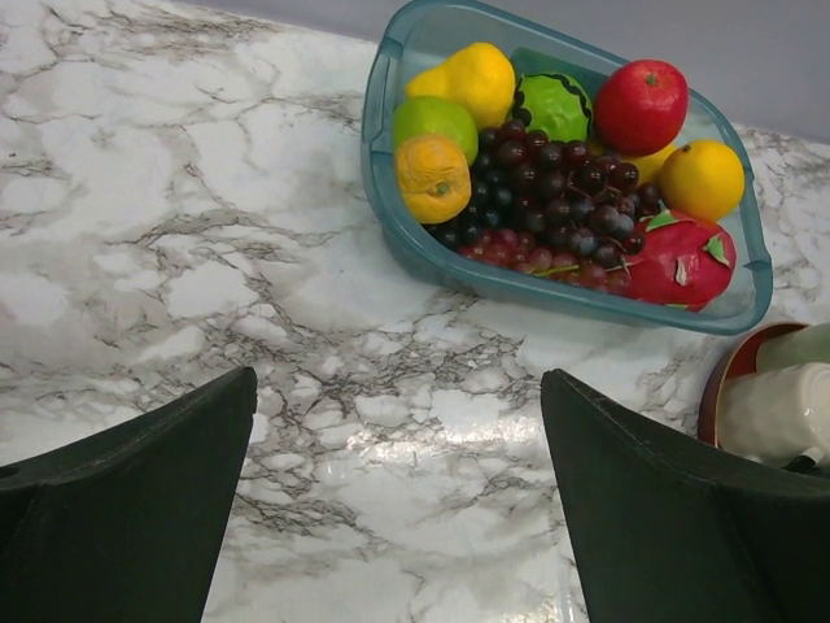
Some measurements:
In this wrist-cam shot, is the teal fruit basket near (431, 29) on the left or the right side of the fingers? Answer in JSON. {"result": "right"}
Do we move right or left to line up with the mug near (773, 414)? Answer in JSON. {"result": "right"}
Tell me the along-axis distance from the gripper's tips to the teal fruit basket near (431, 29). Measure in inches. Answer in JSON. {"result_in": 14.2}
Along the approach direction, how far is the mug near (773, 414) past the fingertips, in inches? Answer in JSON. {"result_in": 4.9}
